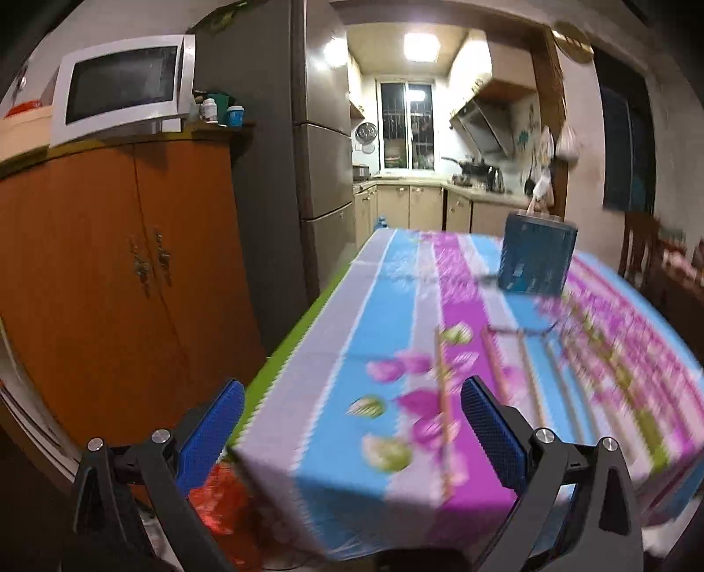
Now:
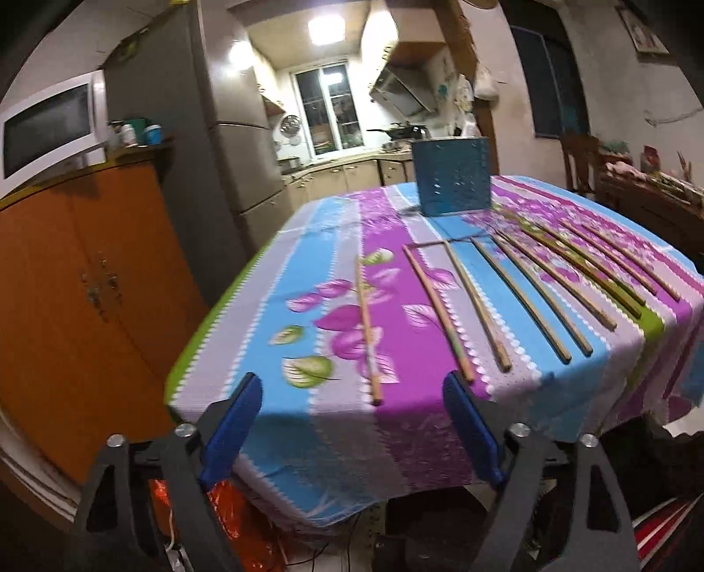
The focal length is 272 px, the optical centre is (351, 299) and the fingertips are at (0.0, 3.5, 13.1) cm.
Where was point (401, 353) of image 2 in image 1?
[472, 455]
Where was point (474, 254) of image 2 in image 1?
[542, 355]
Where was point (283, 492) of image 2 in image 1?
[319, 535]
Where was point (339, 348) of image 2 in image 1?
[417, 436]
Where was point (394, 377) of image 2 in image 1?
[464, 477]
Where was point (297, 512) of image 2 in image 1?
[323, 549]
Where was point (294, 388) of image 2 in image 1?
[371, 470]
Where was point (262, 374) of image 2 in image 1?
[338, 445]
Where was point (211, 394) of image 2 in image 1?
[285, 451]
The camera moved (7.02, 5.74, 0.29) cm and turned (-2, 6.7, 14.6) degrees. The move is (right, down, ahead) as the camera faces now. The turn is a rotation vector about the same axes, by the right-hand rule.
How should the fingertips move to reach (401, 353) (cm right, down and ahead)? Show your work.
Match in image 1: (472, 455)
Lens distortion: too large to triangulate
Depth: about 19.7 cm
Right of the camera: about 3.8 cm
Down from the camera: about 4.0 cm
Offset = (right, down, depth) - fingertips = (3.8, 4.0, 19.7) - (0.0, 3.5, 13.1) = (3.8, 0.5, 6.6) cm
Between the fingers? no
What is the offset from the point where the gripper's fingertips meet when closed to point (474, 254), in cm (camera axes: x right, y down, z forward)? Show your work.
Match in image 1: (542, 355)
Lens distortion: too large to triangulate
Depth: about 30.9 cm
Right of the camera: about 15.3 cm
Down from the camera: about -5.7 cm
Offset = (right, down, depth) - fingertips = (15.3, -5.7, 30.9) - (0.0, 3.5, 13.1) = (15.3, -9.2, 17.8) cm
Between the fingers? no
